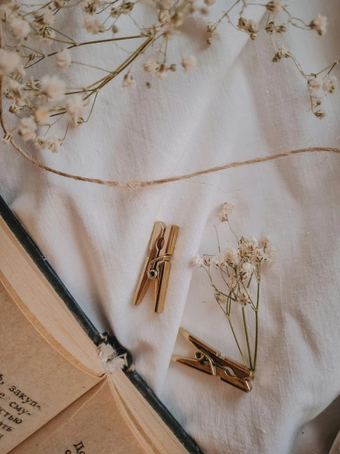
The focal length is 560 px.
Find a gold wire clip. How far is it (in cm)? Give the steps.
Position in the image: (158, 263)
Endpoints: (155, 311), (164, 223)
Apparent size = √((164 − 155)² + (311 − 223)²) = 88 px
Real size ≈ 2.9 cm
Depth = focal length × real size ÷ apparent size = 560 × 2.9 ÷ 88 = 18.5 cm
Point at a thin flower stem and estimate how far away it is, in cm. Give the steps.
Position in the image: (256, 322)
Endpoints: (254, 371), (259, 265)
Apparent size = √((259 − 254)² + (371 − 265)²) = 106 px
Real size ≈ 3.5 cm
Depth = focal length × real size ÷ apparent size = 560 × 3.5 ÷ 106 = 18.5 cm
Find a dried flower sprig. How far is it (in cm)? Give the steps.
Position in the image: (238, 281)
Endpoints: (229, 203), (249, 369)
Apparent size = √((249 − 229)² + (369 − 203)²) = 167 px
Real size ≈ 5.5 cm
Depth = focal length × real size ÷ apparent size = 560 × 5.5 ÷ 167 = 18.4 cm
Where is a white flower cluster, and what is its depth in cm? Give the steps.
Position in the image: (237, 263)
Endpoints: (232, 300), (234, 205)
Apparent size = √((234 − 232)² + (300 − 205)²) = 95 px
Real size ≈ 3.1 cm
Depth = focal length × real size ÷ apparent size = 560 × 3.1 ÷ 95 = 18.3 cm
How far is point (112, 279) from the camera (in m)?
0.185
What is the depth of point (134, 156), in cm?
18.1
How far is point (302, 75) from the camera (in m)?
0.177
